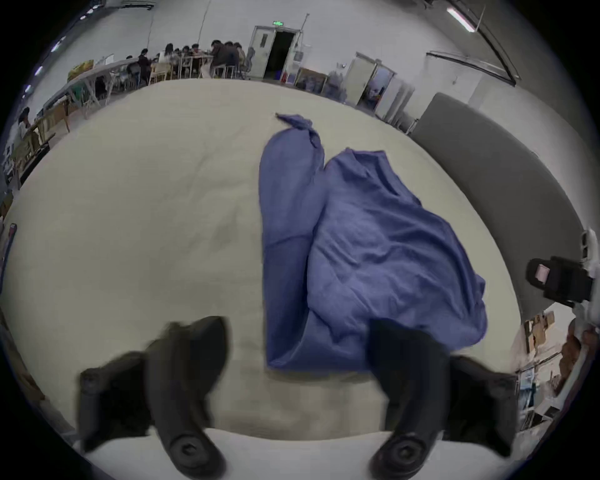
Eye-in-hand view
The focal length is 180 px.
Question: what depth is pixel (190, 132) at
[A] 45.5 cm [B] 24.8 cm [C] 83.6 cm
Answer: B

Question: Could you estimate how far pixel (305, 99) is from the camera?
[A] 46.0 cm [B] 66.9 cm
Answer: B

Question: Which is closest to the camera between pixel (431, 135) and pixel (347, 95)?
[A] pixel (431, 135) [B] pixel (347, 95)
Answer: A

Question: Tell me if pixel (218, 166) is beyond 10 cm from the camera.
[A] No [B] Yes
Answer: B

